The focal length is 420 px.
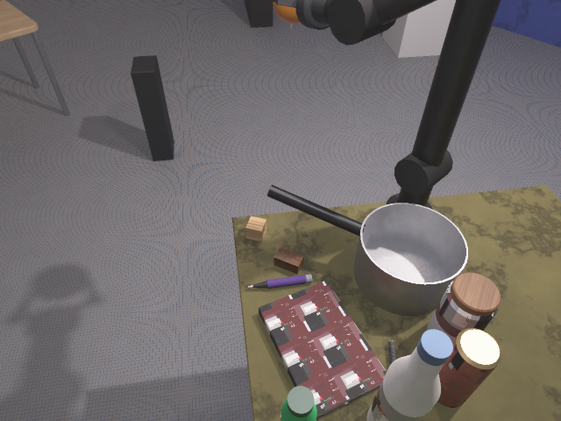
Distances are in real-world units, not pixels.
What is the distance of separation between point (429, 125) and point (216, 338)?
0.956m

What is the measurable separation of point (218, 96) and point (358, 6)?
1.852 metres

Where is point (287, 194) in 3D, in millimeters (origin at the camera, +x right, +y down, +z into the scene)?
(13, -27, 709)

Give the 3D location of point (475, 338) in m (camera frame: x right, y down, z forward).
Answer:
(0.240, 0.157, 0.515)

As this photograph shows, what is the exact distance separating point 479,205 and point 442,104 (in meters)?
0.333

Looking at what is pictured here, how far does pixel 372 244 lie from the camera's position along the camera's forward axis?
78.5cm

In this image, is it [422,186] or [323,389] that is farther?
[422,186]

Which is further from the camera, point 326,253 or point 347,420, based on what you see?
point 326,253

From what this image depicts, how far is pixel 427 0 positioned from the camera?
1.784 ft

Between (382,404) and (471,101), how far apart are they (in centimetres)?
221.5

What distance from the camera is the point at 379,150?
6.566 feet

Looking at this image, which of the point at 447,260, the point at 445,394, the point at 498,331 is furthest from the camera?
the point at 447,260

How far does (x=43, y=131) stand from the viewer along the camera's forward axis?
206.6cm

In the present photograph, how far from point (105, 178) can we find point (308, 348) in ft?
4.896

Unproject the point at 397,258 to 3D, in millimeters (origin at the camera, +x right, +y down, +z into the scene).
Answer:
(213, 87, 763)

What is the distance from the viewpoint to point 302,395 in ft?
1.545

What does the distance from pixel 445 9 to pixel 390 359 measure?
8.120ft

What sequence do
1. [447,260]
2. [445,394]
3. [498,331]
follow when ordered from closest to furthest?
[445,394], [498,331], [447,260]

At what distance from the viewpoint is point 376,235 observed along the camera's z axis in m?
0.776

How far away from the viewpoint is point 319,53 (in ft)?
8.864

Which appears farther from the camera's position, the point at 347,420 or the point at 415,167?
the point at 415,167

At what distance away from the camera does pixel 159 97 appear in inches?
66.70

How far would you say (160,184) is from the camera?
181.0cm
